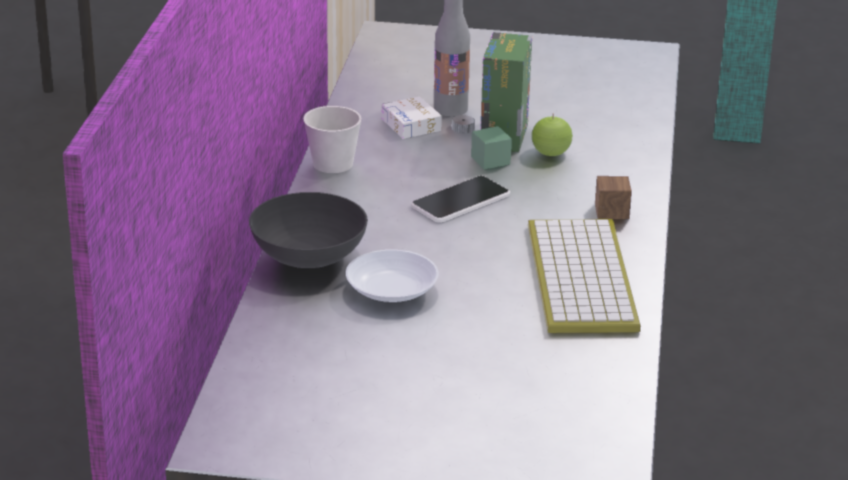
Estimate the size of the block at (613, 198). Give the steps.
Physical span ≈ 6.5 cm
Opposite edges: (613, 176), (613, 218)
Span in the image = 218 − 176 = 42 px
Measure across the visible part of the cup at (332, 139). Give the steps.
Physical span ≈ 7.6 cm
Opposite edges: (308, 139), (356, 139)
Span in the image = 356 − 308 = 48 px
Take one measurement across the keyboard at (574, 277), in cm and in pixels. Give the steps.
Physical span ≈ 13.2 cm
Opposite edges: (539, 284), (625, 268)
Span in the image = √((625 − 539)² + (284 − 268)²) = 87 px
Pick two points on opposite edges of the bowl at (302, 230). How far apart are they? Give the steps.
Physical span ≈ 16.8 cm
Opposite edges: (251, 230), (365, 230)
Span in the image = 365 − 251 = 114 px
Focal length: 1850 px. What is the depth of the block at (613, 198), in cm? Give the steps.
Depth = focal length × physical span ÷ span in the image = 1850 × 6.5 ÷ 42 = 286.3 cm
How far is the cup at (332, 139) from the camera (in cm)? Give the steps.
Depth = focal length × physical span ÷ span in the image = 1850 × 7.6 ÷ 48 = 292.9 cm
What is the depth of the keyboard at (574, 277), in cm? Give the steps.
Depth = focal length × physical span ÷ span in the image = 1850 × 13.2 ÷ 87 = 280.7 cm
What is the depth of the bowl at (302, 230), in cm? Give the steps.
Depth = focal length × physical span ÷ span in the image = 1850 × 16.8 ÷ 114 = 272.6 cm
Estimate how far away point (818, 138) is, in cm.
464.3
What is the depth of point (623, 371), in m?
2.488
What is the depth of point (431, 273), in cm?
266.5
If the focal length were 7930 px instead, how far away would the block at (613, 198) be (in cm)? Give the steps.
Depth = focal length × physical span ÷ span in the image = 7930 × 6.5 ÷ 42 = 1227.3 cm
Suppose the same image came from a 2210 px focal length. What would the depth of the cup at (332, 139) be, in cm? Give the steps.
Depth = focal length × physical span ÷ span in the image = 2210 × 7.6 ÷ 48 = 349.9 cm
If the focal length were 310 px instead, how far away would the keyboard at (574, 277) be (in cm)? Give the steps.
Depth = focal length × physical span ÷ span in the image = 310 × 13.2 ÷ 87 = 47.0 cm
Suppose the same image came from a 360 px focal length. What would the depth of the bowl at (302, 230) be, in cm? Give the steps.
Depth = focal length × physical span ÷ span in the image = 360 × 16.8 ÷ 114 = 53.1 cm
